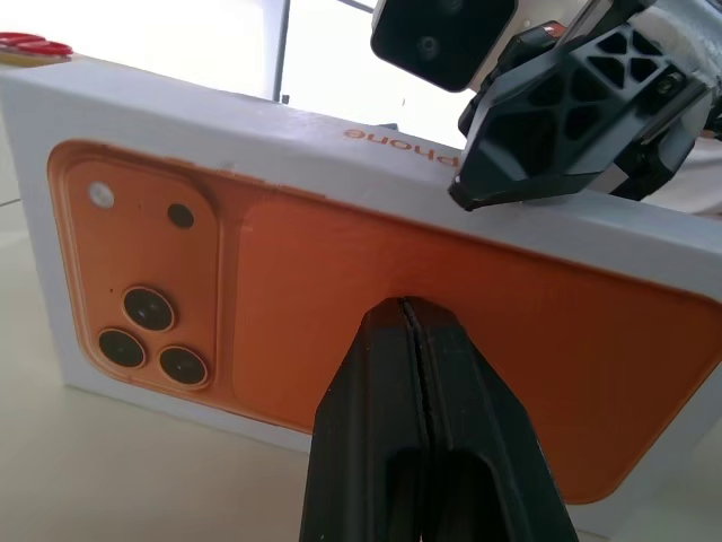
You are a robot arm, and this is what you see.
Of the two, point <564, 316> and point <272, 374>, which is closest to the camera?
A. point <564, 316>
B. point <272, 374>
A
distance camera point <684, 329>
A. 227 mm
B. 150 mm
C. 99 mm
C
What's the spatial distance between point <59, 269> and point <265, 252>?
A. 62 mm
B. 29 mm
A
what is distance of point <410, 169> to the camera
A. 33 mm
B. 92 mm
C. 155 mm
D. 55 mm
B
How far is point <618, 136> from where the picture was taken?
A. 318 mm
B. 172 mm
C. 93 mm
C
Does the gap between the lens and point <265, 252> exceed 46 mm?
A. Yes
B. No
A
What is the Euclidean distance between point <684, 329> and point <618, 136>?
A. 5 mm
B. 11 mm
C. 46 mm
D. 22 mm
C
